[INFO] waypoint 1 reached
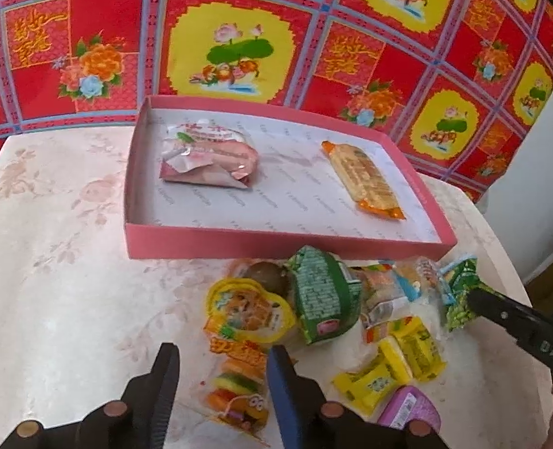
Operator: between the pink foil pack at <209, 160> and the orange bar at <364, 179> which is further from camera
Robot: orange bar
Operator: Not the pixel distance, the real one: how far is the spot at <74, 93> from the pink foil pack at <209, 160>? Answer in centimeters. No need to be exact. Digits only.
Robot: 17
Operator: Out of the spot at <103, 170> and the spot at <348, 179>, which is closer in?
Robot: spot at <103, 170>
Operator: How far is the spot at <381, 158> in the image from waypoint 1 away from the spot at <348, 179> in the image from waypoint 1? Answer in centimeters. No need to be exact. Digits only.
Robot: 11
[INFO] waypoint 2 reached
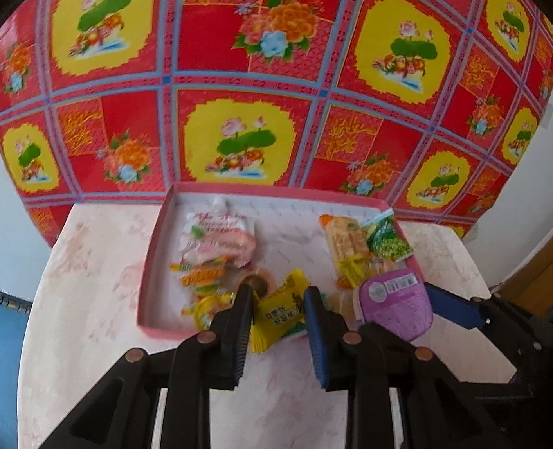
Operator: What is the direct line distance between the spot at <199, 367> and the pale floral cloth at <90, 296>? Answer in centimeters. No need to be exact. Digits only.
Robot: 20
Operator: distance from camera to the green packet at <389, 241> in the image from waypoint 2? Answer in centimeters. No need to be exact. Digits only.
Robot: 26
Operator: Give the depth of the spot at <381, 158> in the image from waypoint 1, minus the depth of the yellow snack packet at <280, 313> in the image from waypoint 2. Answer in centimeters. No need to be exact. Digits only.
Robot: 24
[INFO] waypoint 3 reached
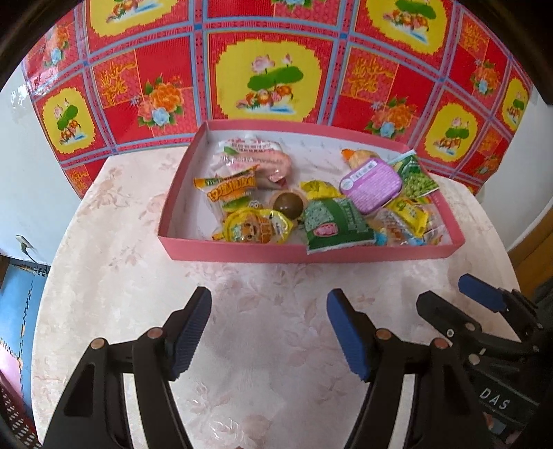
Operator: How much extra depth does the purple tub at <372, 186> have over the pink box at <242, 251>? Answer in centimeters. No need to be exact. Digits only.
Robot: 4
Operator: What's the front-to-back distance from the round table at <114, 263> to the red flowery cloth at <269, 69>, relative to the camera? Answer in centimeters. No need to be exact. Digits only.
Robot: 3
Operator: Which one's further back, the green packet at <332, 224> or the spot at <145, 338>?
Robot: green packet at <332, 224>
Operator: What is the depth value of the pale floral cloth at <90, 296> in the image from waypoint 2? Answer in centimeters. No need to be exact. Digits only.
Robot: 17
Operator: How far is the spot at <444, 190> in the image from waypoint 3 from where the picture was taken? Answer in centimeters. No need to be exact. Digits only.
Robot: 24
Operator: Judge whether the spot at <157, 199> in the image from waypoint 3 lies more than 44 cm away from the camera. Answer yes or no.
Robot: No
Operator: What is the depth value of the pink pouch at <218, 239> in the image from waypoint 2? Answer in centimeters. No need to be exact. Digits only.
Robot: 21
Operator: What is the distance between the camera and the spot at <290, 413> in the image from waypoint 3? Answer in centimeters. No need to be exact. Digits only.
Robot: 10
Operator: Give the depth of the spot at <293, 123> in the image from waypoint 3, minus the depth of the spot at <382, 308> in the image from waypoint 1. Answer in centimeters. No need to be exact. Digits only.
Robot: 5
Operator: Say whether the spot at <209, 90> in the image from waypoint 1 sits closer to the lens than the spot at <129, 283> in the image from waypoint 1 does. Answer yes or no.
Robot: No
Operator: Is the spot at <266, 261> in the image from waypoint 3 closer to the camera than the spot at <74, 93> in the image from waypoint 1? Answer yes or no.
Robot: Yes
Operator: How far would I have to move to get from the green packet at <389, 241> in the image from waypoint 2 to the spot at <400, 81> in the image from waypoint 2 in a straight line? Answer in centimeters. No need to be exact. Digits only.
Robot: 18
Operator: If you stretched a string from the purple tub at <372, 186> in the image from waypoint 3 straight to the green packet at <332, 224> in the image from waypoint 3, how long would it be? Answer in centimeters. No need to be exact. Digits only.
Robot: 8
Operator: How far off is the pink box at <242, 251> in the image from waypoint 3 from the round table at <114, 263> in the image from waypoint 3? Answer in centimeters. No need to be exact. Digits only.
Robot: 12
